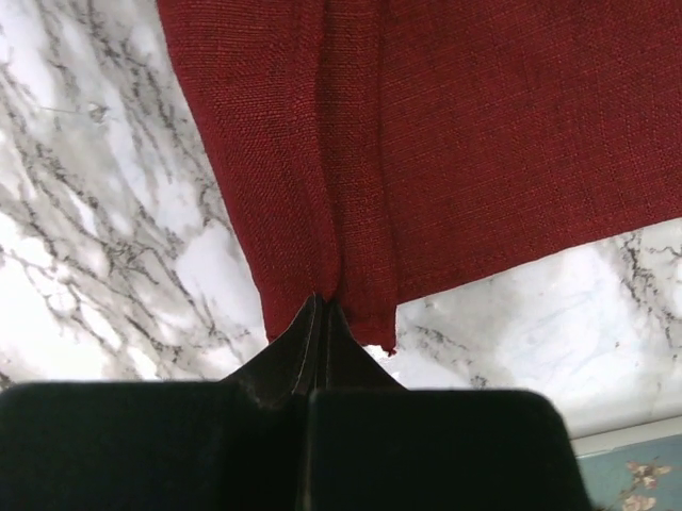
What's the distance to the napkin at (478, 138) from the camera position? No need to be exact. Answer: 145 mm
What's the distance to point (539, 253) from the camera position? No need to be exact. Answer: 157 mm
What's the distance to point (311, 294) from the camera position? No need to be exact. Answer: 151 mm
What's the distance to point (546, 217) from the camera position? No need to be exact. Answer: 152 mm
